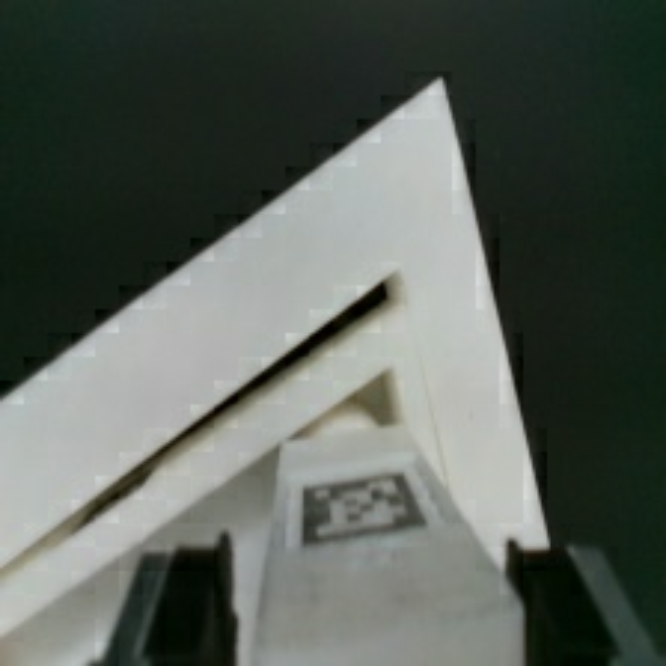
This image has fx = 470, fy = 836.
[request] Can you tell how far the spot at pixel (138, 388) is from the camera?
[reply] Along the camera's viewing axis, the spot at pixel (138, 388) is 4.2 in out.
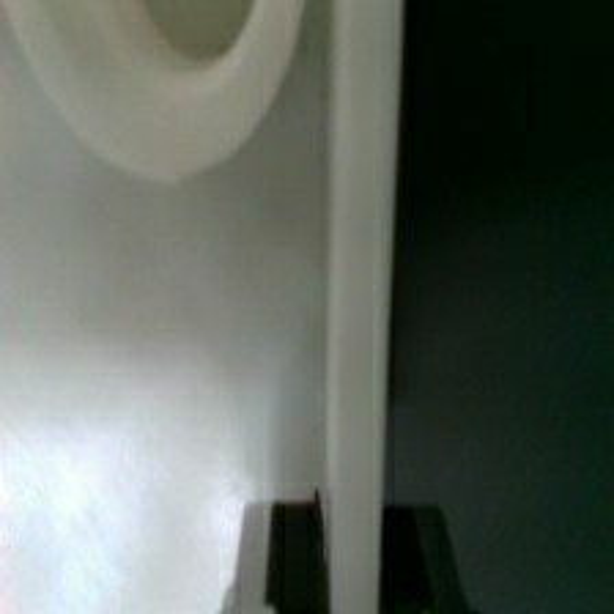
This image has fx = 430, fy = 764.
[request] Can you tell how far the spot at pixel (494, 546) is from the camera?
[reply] Along the camera's viewing axis, the spot at pixel (494, 546) is 5.1 in out.
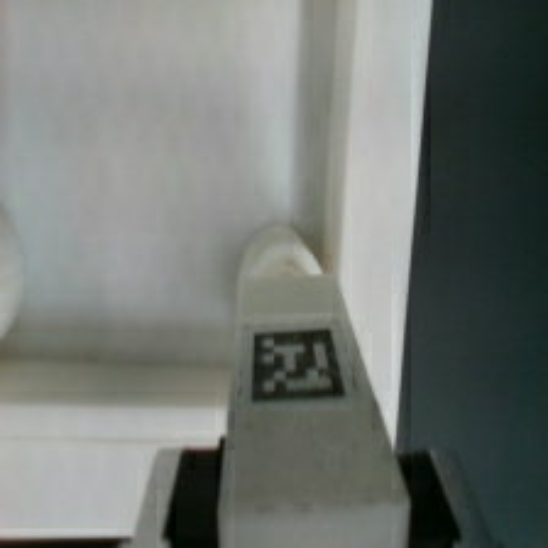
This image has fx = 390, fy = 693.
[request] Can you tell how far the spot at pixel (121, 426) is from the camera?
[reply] Along the camera's viewing axis, the spot at pixel (121, 426) is 5.2 in out.
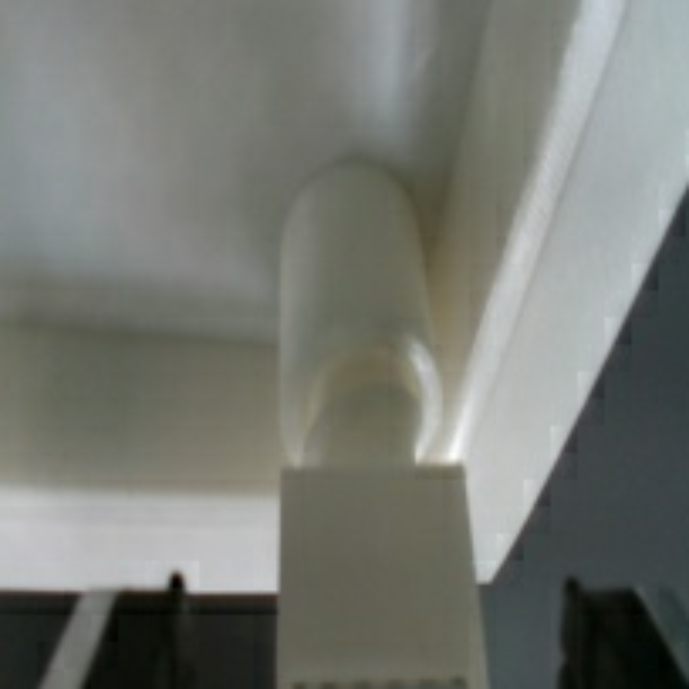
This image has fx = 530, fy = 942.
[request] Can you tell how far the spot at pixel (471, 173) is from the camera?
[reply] Along the camera's viewing axis, the spot at pixel (471, 173) is 4.1 in out.
